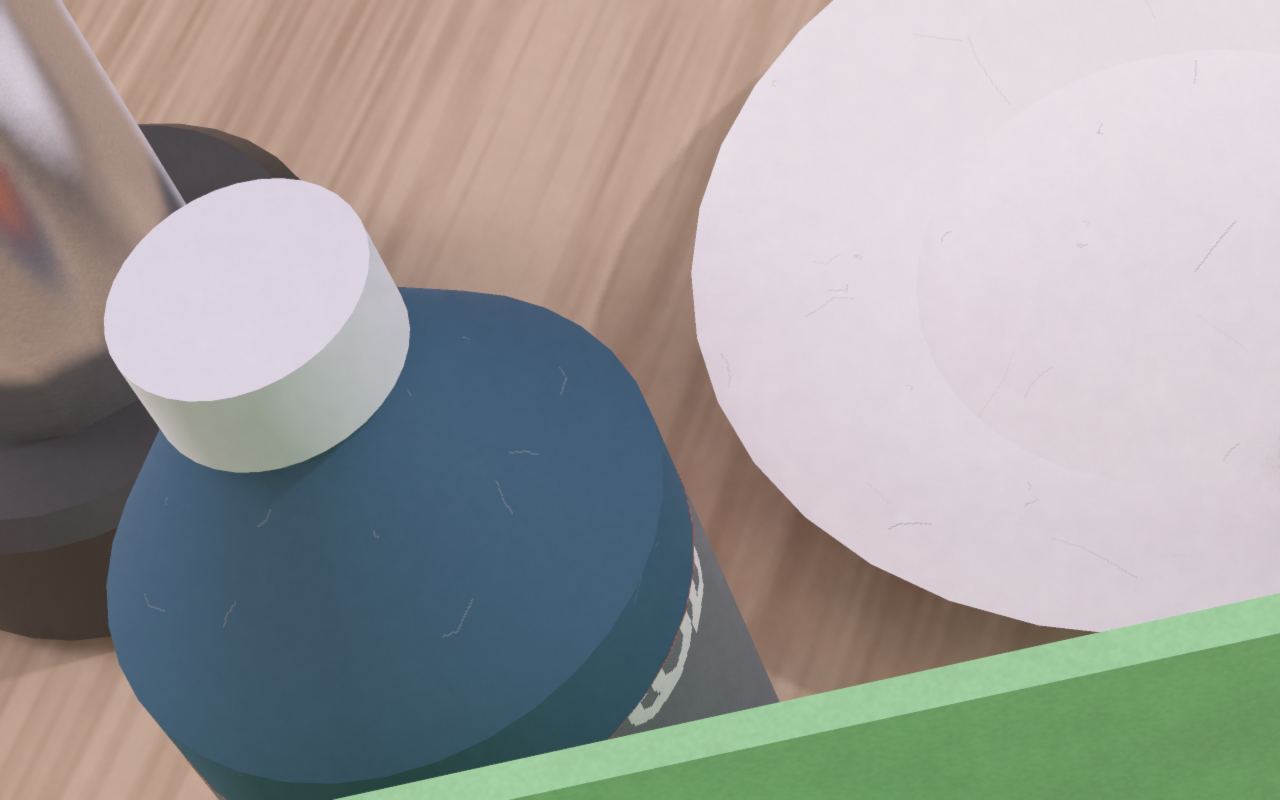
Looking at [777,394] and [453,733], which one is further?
[777,394]

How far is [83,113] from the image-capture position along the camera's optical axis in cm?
40.3

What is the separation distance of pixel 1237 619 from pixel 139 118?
32.1 cm

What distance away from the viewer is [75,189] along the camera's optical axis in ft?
1.322

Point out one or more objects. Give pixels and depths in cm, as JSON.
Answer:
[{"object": "bottle", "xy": [391, 518], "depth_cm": 28.5}]

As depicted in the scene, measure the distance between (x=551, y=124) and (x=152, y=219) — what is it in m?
0.097

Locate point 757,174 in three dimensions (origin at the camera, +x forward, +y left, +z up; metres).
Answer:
(0.451, -0.020, 0.039)

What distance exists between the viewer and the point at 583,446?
30.0 centimetres

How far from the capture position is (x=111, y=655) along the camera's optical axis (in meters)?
0.447

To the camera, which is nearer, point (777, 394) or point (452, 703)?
point (452, 703)

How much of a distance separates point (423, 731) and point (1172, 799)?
0.081m

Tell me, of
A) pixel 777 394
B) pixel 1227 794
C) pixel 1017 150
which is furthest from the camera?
pixel 1017 150

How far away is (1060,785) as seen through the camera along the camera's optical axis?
0.903 ft

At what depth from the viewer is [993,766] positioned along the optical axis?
0.888ft

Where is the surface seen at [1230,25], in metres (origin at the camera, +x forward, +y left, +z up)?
(0.456, -0.102, 0.065)

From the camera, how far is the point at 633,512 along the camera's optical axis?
301 millimetres

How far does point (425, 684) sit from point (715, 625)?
4.8 centimetres

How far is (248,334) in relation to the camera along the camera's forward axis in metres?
0.274
